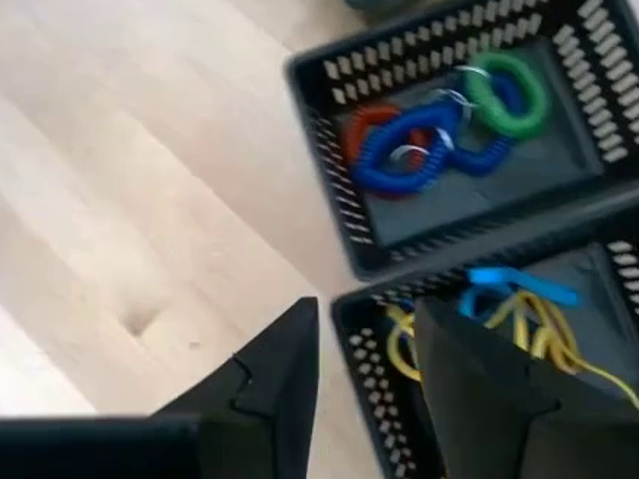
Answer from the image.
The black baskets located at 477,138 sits ten inches from the camera.
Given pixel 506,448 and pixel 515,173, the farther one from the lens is pixel 515,173.
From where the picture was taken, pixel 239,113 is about eleven inches away.
